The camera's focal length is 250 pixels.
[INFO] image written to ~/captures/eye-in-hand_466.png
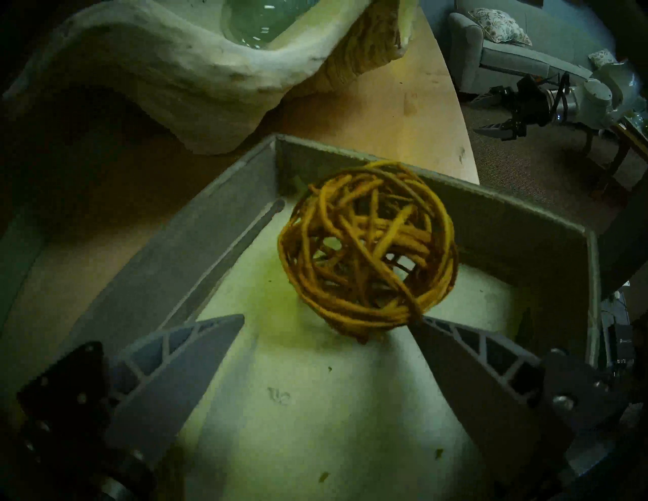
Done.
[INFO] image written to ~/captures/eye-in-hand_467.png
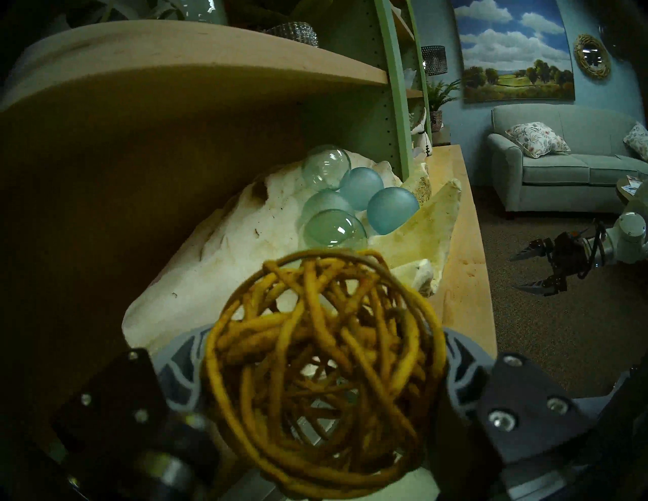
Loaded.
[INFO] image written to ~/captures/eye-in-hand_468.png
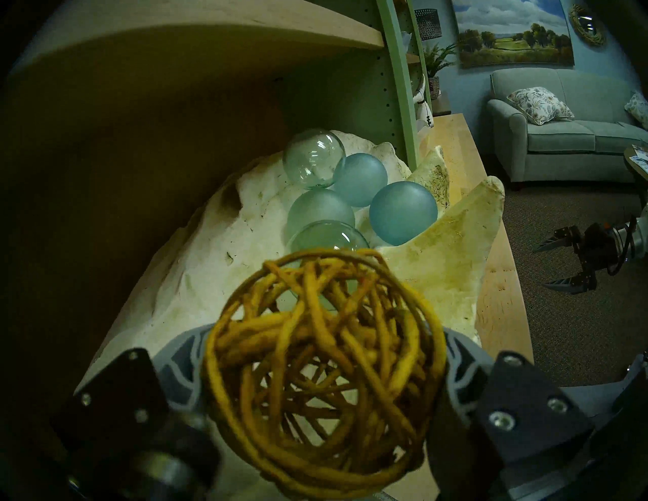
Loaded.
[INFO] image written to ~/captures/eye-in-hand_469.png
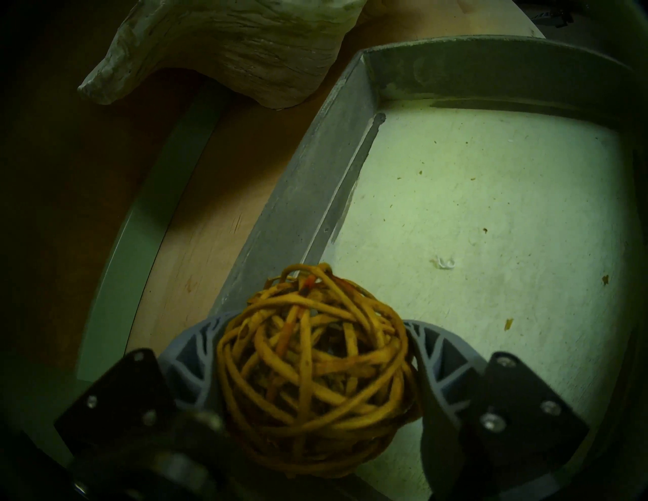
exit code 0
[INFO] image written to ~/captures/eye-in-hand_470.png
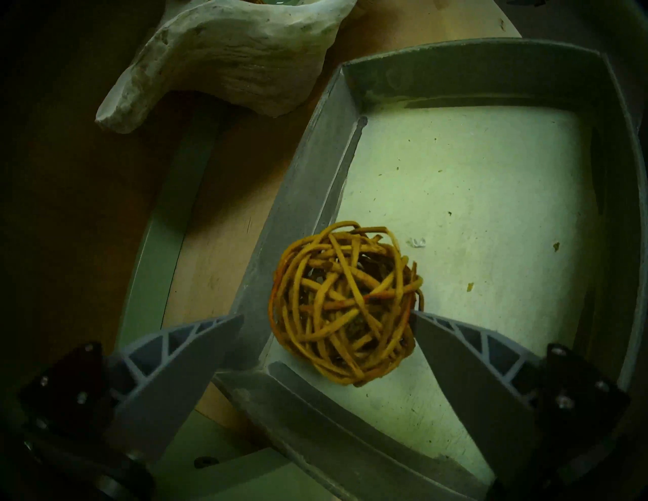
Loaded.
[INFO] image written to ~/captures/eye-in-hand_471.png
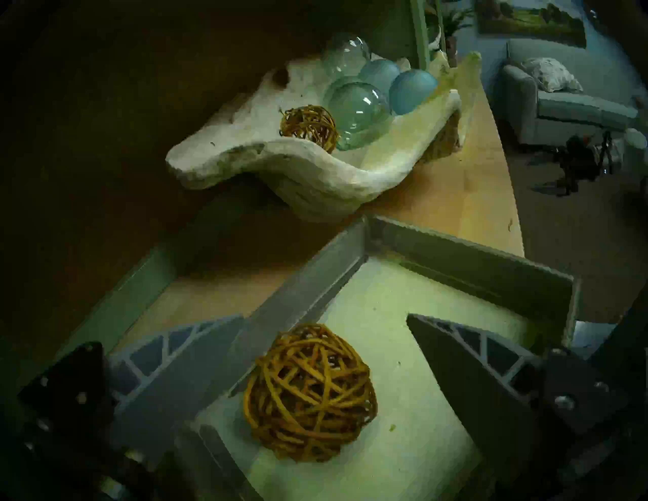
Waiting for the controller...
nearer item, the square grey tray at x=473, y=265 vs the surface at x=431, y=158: The square grey tray at x=473, y=265.
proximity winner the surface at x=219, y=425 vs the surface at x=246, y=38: The surface at x=219, y=425.
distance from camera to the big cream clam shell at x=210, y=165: 187 millimeters.
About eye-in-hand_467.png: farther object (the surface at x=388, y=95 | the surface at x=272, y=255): The surface at x=388, y=95.
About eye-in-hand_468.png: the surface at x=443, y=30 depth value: 1859 millimeters.
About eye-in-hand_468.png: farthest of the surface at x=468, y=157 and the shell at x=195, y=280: The surface at x=468, y=157.
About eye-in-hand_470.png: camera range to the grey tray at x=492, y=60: 132 millimeters.
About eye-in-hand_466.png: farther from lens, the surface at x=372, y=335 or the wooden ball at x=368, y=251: The surface at x=372, y=335.
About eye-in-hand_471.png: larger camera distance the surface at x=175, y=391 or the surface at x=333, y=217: The surface at x=333, y=217.
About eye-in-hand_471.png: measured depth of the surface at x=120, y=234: 305 millimeters.
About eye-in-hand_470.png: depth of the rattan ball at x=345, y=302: 94 millimeters.
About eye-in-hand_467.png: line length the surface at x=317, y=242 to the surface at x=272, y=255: 88 millimeters.
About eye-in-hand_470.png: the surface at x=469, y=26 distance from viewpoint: 193 millimeters.
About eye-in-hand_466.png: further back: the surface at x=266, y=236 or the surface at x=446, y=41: The surface at x=446, y=41.
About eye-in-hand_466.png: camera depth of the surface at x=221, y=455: 102 millimeters.
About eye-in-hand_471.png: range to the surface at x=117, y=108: 268 millimeters.
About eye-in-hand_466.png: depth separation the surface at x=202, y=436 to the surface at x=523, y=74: 1344 millimeters.
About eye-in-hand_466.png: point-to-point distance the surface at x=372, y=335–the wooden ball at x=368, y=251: 65 millimeters.
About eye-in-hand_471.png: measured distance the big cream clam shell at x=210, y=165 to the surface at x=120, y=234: 229 millimeters.
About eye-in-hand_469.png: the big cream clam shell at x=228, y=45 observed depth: 156 millimeters.
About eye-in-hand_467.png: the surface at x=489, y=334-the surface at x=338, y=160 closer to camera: The surface at x=489, y=334.
